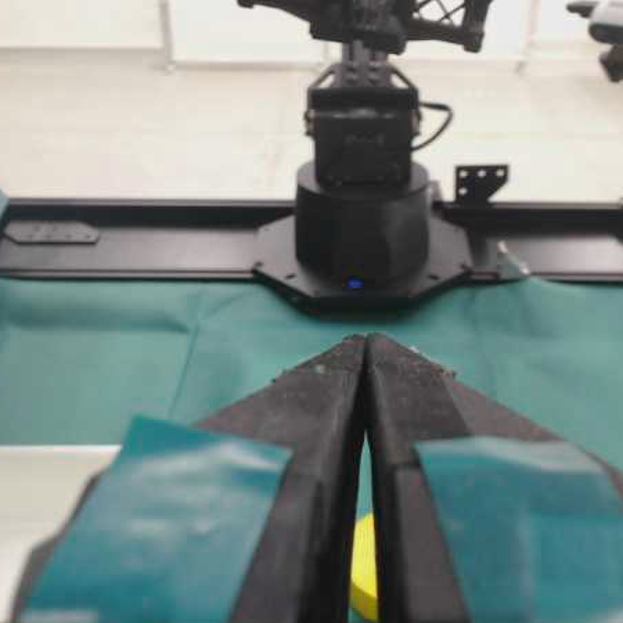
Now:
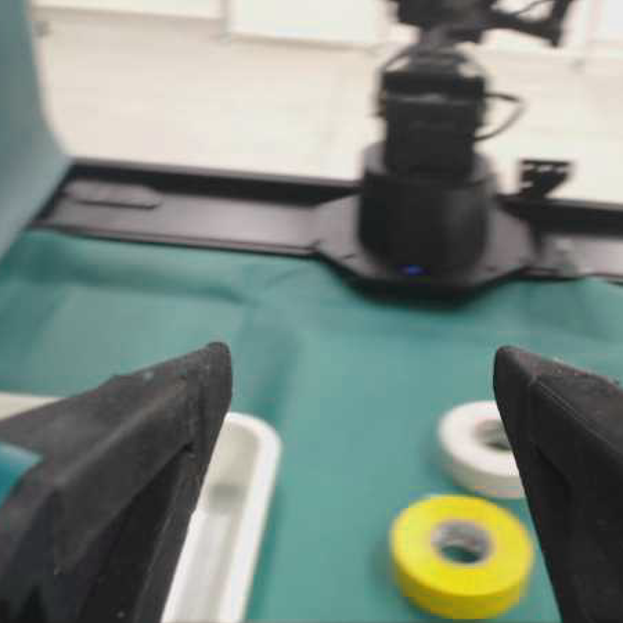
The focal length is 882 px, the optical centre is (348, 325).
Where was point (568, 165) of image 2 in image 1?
[504, 168]
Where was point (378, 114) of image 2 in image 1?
[307, 132]
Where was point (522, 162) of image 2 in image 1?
[456, 169]
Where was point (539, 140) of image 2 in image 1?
[485, 145]
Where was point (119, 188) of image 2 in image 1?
[58, 227]
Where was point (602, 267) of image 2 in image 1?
[544, 267]
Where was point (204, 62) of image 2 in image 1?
[148, 93]
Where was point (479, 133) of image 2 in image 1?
[414, 143]
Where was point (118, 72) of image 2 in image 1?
[62, 109]
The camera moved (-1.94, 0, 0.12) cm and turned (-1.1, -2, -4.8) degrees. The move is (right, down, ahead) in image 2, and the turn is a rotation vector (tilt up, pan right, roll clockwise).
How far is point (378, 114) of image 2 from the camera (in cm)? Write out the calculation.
In image 1: (307, 132)
Lens distortion: small
With the camera's turn undone = (307, 132) rotated by (1.1, 2, 4.8) degrees = (355, 113)
Shift in x = 355 - 378 = -23 px
Pixels from centre = 355 - 348 = 7 px
Depth = (focal length · move right - pixels from centre · move ahead) / shift = (882 · (-1.94) - 7 · 0.12) / (-23) = (-1711.08 - 0.84) / (-23) = -1711.92 / (-23) = 74.4 cm
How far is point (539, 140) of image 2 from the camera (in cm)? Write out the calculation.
In image 1: (485, 145)
Lens distortion: small
With the camera's turn undone = (485, 145) rotated by (1.1, 2, 4.8) degrees = (533, 140)
Shift in x = 533 - 539 = -6 px, too small to triangulate
Estimated depth ≈ 337.0 cm
